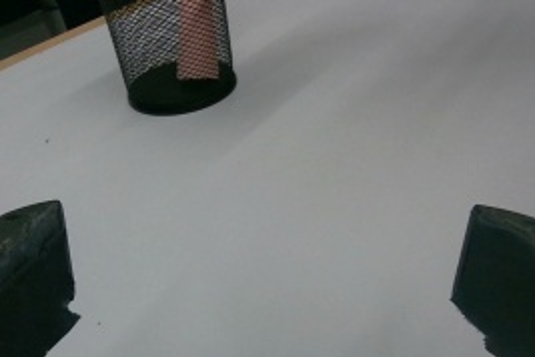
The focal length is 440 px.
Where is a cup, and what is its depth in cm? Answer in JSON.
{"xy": [171, 55], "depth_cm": 30.0}
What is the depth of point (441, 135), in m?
0.24
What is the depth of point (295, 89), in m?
0.31
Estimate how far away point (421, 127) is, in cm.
25.1
